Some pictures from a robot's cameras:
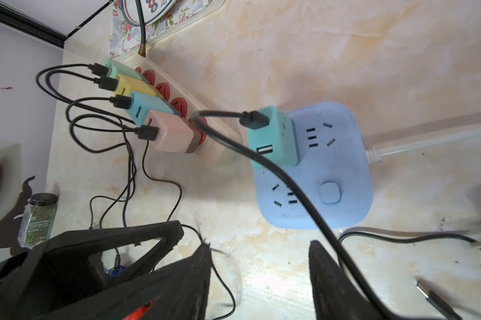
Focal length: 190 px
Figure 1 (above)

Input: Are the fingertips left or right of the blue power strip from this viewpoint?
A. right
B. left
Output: B
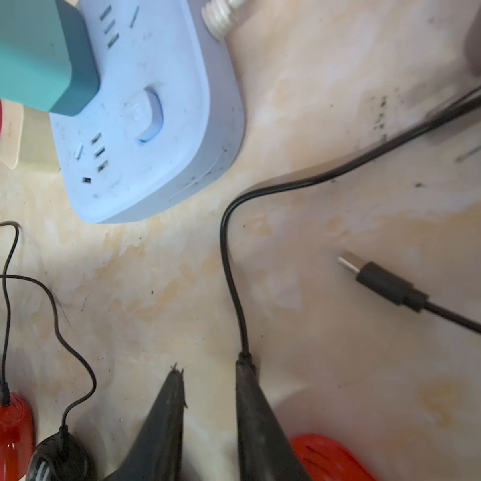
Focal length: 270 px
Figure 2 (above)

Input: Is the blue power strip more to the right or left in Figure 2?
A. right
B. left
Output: B
